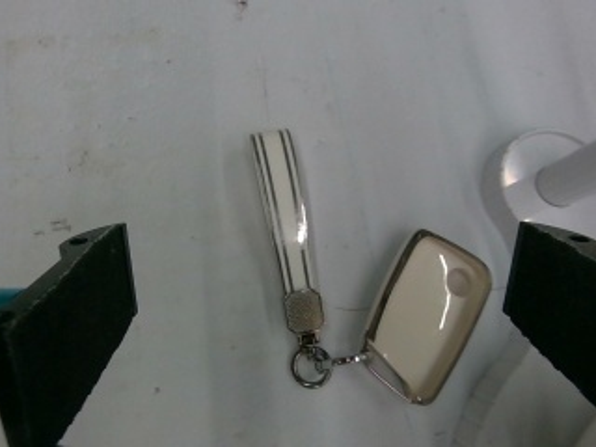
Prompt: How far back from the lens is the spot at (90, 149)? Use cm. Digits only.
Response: 18.1

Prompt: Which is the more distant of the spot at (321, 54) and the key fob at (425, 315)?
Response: spot at (321, 54)

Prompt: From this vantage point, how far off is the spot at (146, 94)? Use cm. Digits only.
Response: 19.2

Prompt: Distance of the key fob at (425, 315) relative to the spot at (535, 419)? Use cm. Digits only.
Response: 5.6

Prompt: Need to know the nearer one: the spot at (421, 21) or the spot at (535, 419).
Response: spot at (535, 419)

